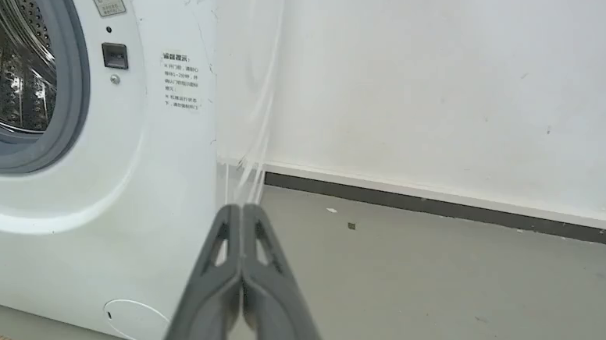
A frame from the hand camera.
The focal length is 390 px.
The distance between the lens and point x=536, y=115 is 0.860 m.
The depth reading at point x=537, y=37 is 0.783 m.
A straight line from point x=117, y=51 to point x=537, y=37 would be 0.754 m long.
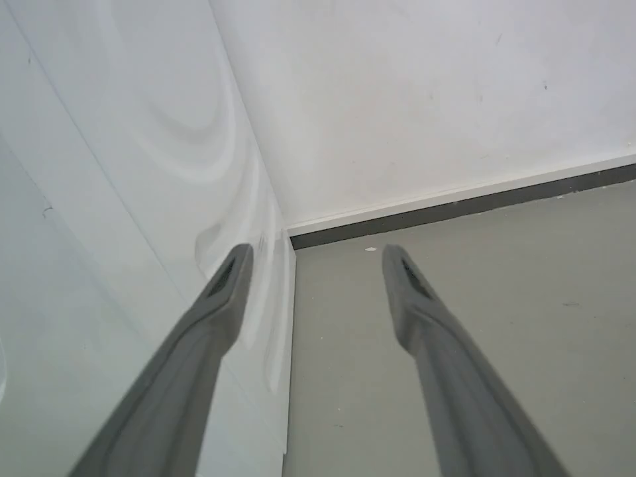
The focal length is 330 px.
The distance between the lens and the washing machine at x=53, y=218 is 0.162 m.
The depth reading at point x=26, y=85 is 0.157 m.
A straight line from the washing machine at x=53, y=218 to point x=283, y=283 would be 0.460 m long.
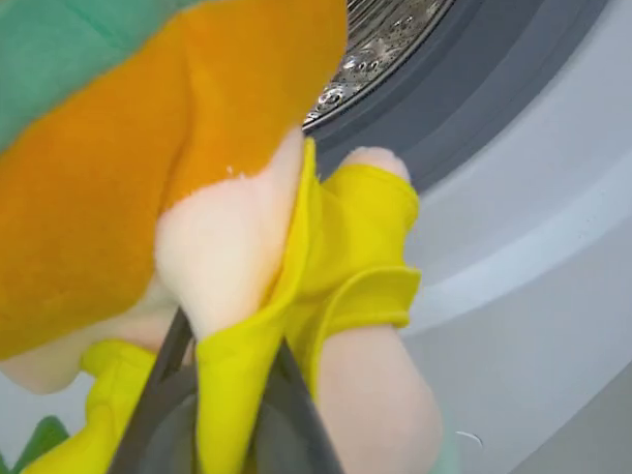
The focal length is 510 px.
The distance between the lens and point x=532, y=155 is 0.262 m.
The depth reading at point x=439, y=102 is 0.250 m.
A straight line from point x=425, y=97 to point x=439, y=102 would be 0.012 m long.
